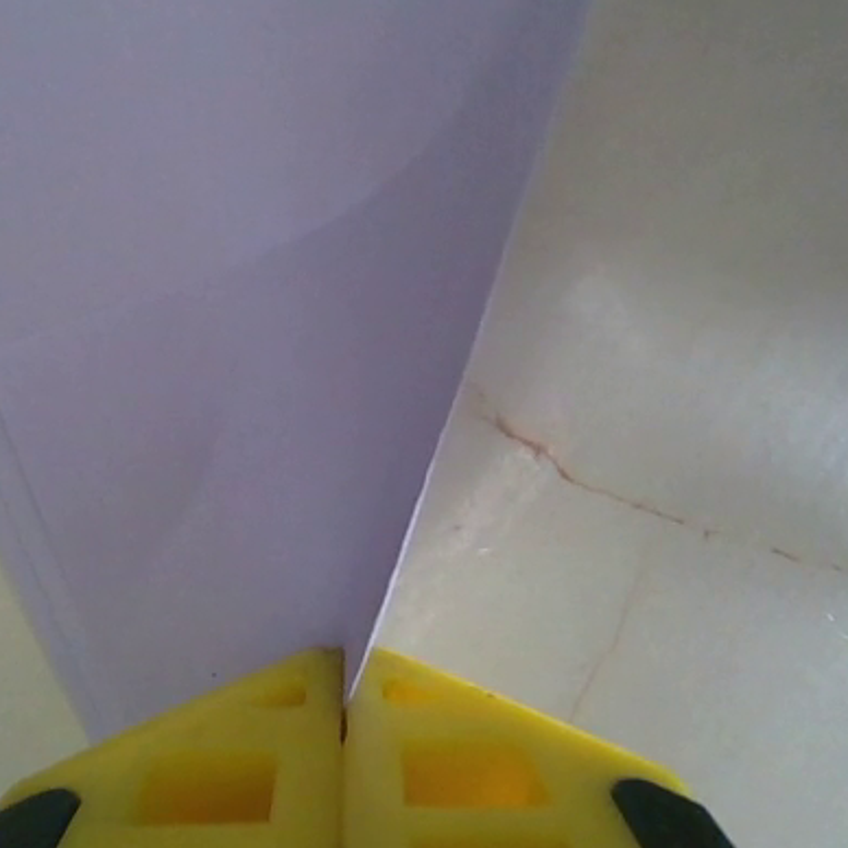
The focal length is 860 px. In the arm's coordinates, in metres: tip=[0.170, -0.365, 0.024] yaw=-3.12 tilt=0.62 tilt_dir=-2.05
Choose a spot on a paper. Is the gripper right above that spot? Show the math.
Paper: pixel (195, 119)
Where the gripper would land: (321, 674)
Error right in the picture ≈ -0.016 m
Error up in the picture ≈ 0.066 m
Picture right, in the arm's axes = (cos(yaw), sin(yaw)) = (cos(-3.12), sin(-3.12)) = (-1.000, -0.022)
Picture up, in the arm's axes = (-sin(yaw), cos(yaw)) = (0.022, -1.000)
Move = error right * picture right + error up * picture up = -0.016 * (-1.000, -0.022) + 0.066 * (0.022, -1.000) = (0.017, -0.066) m
Target = tip + move = (0.170, -0.365) + (0.017, -0.066) = (0.187, -0.431) m
Length of the move = sqrt(0.017^2 + (-0.066)^2) = 0.068 m
Lined up (within 0.02 m)? 0.068 >= 0.02, so no
